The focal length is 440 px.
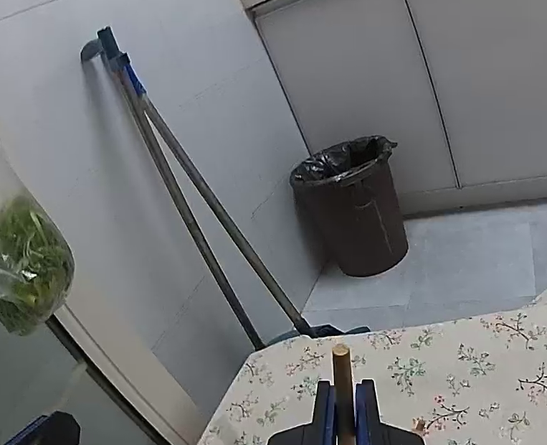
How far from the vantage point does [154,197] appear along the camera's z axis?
79.0 centimetres

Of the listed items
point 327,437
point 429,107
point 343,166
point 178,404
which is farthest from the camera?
point 343,166

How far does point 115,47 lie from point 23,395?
48.5 centimetres

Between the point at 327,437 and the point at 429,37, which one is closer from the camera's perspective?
the point at 327,437

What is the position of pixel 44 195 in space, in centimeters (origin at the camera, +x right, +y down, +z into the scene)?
(-34.3, -5.0, 59.6)

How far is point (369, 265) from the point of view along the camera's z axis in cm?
114.8

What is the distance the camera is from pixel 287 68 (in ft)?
3.924

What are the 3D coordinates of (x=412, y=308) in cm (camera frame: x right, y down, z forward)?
(32.4, 19.8, 98.5)

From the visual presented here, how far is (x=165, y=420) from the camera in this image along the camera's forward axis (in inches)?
22.13

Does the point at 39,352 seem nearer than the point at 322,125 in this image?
Yes

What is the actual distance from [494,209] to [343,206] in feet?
1.568

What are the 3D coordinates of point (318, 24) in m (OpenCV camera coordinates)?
(0.100, -0.528, 1.087)

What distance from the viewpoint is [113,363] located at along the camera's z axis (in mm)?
516

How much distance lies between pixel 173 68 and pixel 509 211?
953mm

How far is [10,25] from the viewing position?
0.554 metres

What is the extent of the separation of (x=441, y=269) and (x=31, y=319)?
0.964m

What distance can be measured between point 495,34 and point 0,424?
1.186 meters

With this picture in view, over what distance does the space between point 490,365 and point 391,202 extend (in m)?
0.705

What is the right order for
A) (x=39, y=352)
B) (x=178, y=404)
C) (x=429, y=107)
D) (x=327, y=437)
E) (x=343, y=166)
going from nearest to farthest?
(x=327, y=437) → (x=39, y=352) → (x=178, y=404) → (x=429, y=107) → (x=343, y=166)

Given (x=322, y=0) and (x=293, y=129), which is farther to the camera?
(x=293, y=129)

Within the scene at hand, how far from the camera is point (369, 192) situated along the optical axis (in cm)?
104.5

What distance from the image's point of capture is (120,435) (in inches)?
20.50

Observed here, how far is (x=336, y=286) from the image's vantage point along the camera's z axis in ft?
3.889
